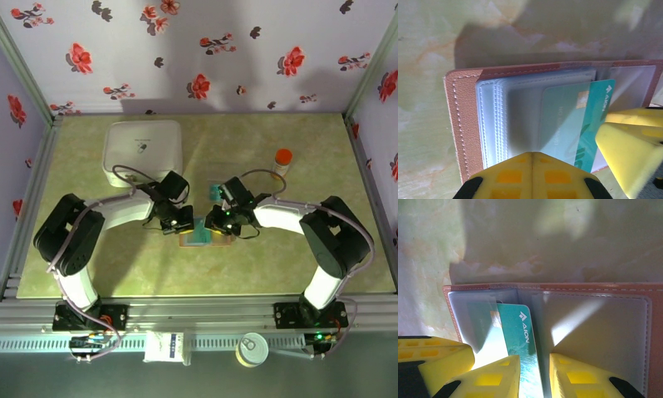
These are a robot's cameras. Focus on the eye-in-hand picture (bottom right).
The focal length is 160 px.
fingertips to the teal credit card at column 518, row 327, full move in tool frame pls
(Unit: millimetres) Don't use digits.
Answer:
Left: nine millimetres, up: eighteen millimetres, forward: eight millimetres.
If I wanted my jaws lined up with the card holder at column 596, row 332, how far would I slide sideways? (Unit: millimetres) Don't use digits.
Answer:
Right: thirty-one millimetres.
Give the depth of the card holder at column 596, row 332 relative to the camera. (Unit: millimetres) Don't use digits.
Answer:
Eighty millimetres.
